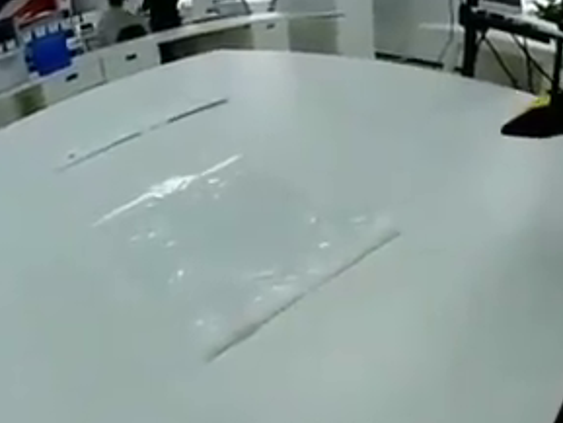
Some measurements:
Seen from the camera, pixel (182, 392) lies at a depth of 0.192 meters.
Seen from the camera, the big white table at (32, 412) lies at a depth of 0.182 meters.
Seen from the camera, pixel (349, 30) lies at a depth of 3.918 meters.
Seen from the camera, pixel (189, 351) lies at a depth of 0.216 meters.
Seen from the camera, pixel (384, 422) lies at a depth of 0.168 meters.
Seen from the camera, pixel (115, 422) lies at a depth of 0.177 meters.
